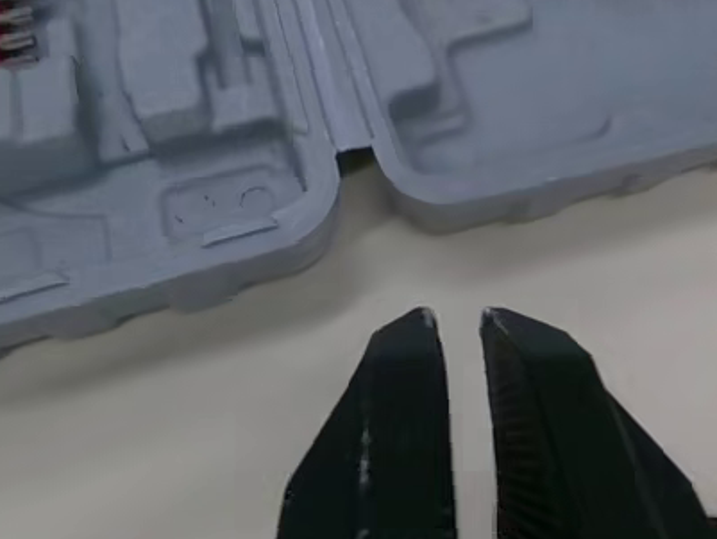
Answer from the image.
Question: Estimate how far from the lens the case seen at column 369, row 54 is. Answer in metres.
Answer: 0.154 metres

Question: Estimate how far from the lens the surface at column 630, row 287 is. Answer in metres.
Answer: 0.143 metres

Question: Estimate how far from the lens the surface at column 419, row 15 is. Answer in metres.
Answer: 0.162 metres

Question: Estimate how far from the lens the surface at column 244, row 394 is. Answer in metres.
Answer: 0.138 metres

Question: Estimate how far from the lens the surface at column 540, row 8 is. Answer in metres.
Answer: 0.170 metres

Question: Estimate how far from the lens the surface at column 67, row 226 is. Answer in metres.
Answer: 0.154 metres

